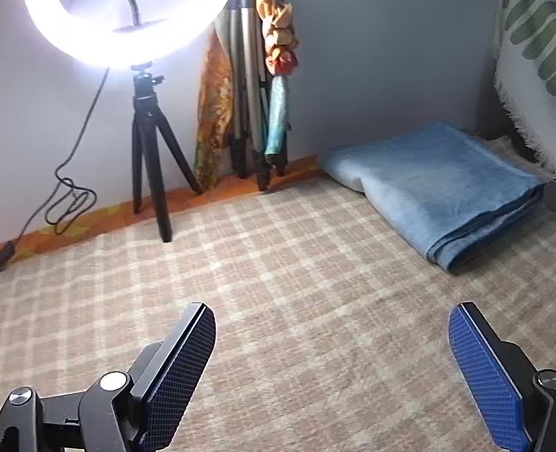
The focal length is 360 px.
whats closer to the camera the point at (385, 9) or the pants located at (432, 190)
The pants located at (432, 190).

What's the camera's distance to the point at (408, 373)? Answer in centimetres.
~26.6 cm.

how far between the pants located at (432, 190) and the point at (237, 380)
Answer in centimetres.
~33.0 cm.

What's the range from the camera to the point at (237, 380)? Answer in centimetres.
~28.5 cm.

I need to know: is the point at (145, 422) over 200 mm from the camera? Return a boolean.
False

